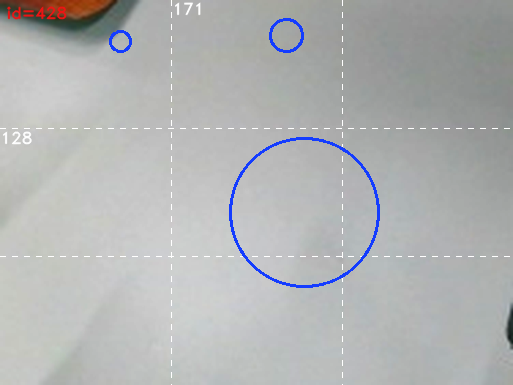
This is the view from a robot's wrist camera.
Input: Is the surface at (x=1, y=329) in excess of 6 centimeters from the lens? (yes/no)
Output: Yes.
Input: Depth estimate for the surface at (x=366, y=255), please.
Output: ~16.1 centimeters.
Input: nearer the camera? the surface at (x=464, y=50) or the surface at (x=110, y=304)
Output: The surface at (x=110, y=304).
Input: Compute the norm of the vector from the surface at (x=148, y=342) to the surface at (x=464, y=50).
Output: ~15.3 centimeters.
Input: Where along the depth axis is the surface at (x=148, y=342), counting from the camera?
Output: ~13.5 centimeters.
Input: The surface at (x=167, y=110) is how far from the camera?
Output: ~18.1 centimeters.
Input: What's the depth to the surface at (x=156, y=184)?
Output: ~16.3 centimeters.
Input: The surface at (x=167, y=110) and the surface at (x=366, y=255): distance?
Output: ~7.3 centimeters.
